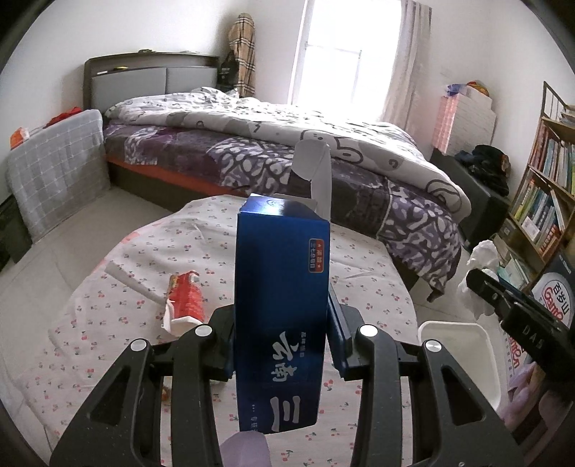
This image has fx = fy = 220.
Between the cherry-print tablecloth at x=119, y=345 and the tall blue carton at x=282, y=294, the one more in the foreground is the tall blue carton.
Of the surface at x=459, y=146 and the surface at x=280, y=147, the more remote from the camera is the surface at x=459, y=146.
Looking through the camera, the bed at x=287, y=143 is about seventy centimetres away.
